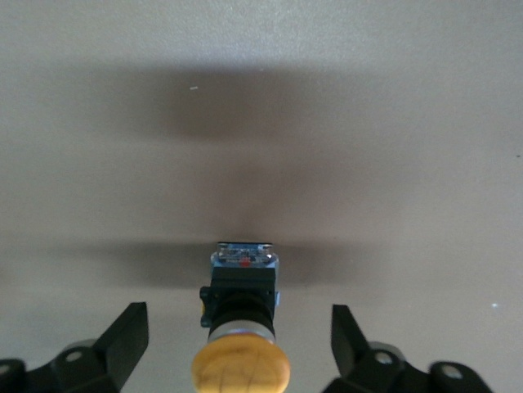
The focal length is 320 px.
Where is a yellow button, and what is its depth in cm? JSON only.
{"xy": [239, 370], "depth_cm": 11.5}
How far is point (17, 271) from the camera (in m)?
0.186
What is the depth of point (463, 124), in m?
0.166
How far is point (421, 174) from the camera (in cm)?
17.6
